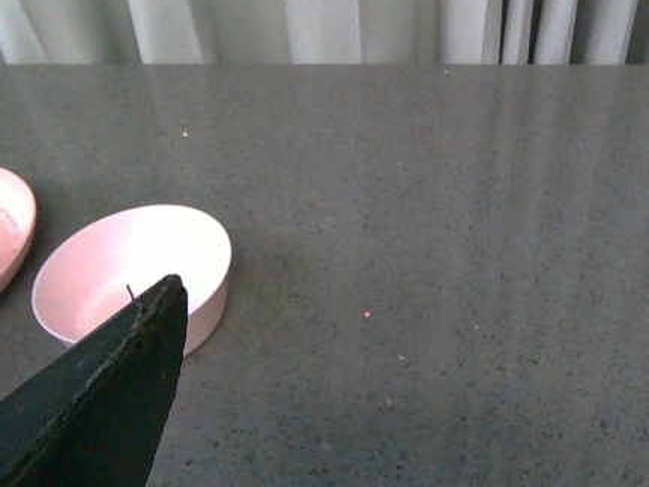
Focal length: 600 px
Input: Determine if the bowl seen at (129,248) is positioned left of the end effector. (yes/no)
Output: Yes
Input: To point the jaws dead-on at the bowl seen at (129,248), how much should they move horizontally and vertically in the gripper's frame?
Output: 18.9 cm left, 19.6 cm down
